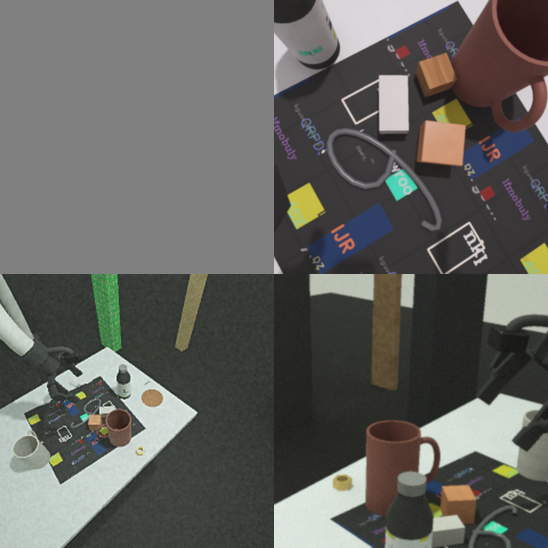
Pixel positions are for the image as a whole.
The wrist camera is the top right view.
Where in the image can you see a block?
(393, 104)

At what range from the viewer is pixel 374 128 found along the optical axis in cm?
25.7

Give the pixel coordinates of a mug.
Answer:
(510,69)

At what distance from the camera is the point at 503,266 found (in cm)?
25.4

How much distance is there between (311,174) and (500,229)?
0.696 feet

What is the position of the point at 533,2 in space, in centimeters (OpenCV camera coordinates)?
(10.3, -11.2, 20.0)

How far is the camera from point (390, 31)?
272 mm

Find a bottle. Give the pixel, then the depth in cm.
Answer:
[301, 29], 18.5 cm

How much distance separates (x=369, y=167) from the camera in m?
0.25

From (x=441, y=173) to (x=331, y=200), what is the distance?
0.12m

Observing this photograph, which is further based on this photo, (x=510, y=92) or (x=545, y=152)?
(x=545, y=152)

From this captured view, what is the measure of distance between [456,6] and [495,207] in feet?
0.78

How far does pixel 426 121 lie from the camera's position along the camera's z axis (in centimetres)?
22.3

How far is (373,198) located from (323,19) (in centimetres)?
17.7

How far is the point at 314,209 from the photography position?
0.24 meters

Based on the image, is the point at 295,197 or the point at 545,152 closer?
the point at 295,197

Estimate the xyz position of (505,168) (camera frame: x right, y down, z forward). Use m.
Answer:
(0.106, 0.036, 0.266)

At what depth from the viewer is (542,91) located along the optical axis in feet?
0.56

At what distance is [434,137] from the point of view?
0.729ft
